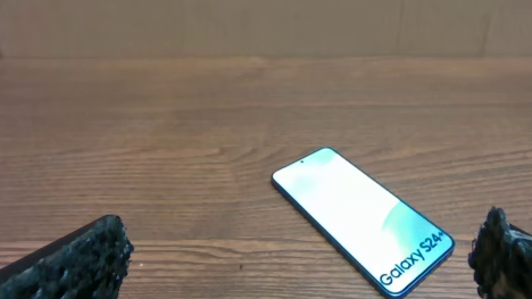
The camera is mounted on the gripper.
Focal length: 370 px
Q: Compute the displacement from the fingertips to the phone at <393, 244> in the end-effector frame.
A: The fingertips will meet the phone at <393, 244> after a gripper-frame move of 6.6 centimeters to the right, 14.8 centimeters down and 13.6 centimeters forward.
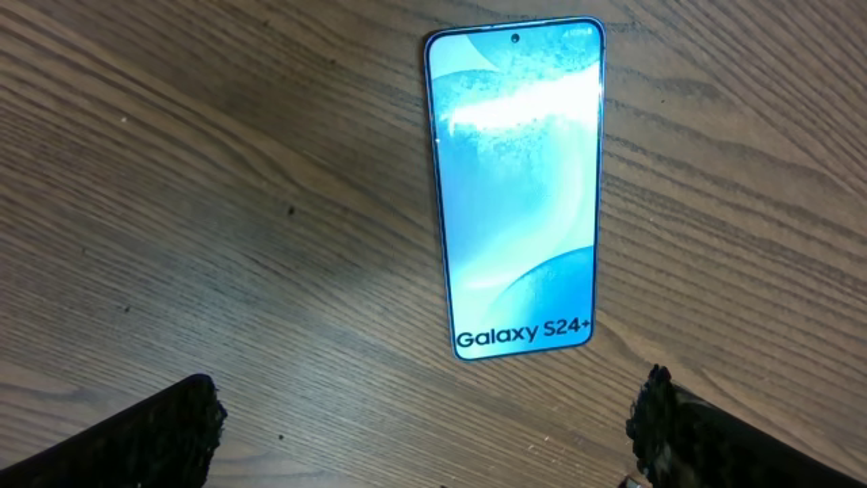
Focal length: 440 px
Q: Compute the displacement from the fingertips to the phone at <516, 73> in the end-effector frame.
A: The fingertips will meet the phone at <516, 73> after a gripper-frame move of 3.4 centimeters to the right, 5.6 centimeters up and 12.2 centimeters forward.
